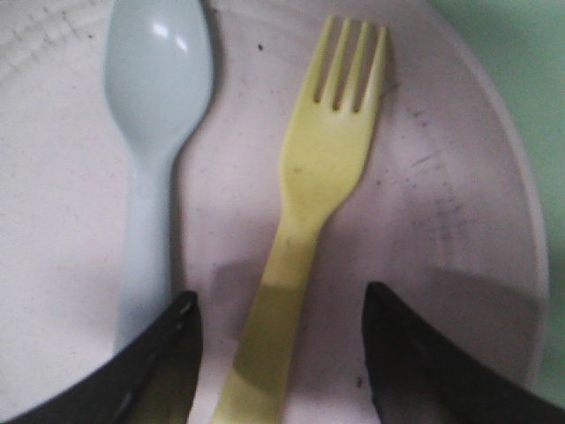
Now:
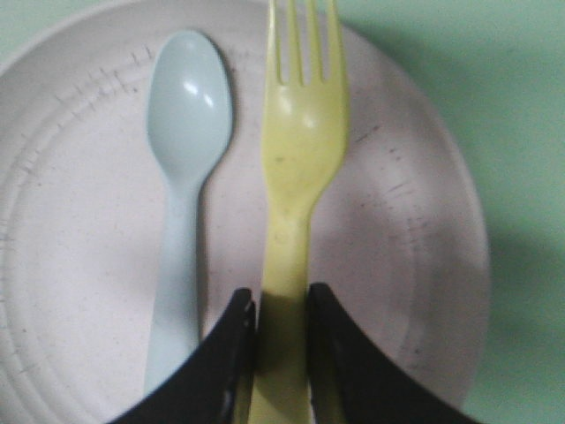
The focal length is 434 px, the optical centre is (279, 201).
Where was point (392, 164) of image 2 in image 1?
[417, 131]
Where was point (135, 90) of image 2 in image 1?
[90, 36]
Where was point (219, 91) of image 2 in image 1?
[197, 35]
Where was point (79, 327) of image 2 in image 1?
[26, 334]
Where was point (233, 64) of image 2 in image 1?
[214, 4]
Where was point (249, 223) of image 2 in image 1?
[236, 206]
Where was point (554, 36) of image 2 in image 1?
out of view
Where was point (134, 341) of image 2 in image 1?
[94, 352]
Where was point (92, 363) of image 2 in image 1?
[42, 379]
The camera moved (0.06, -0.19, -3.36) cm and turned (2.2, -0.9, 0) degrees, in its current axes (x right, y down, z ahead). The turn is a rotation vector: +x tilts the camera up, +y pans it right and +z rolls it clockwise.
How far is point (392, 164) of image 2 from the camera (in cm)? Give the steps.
Same point in image 1: (417, 131)
Lens distortion: small
Without the rotation = (417, 131) rotated by (-2.2, 0.9, 0) degrees = (424, 148)
Parallax in x = 424 - 392 = 32 px
Pixels from centre = 424 - 279 = 145 px
Depth = (focal length × move right - pixels from centre × move ahead) / parallax = (434 × 0.06 - 145 × (-3.36)) / 32 = (26.04 - (-487.2)) / 32 = 513.24 / 32 = 16.0 cm
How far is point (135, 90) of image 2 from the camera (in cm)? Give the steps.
Same point in image 1: (90, 36)
Lens distortion: small
Without the rotation = (90, 36) rotated by (-2.2, 0.9, 0) degrees = (101, 56)
Parallax in x = 101 - 135 = -34 px
Pixels from centre = 101 - 279 = -178 px
Depth = (focal length × move right - pixels from centre × move ahead) / parallax = (434 × 0.06 - (-178) × (-3.36)) / (-34) = (26.04 - 598.08) / (-34) = -572.04 / (-34) = 16.8 cm
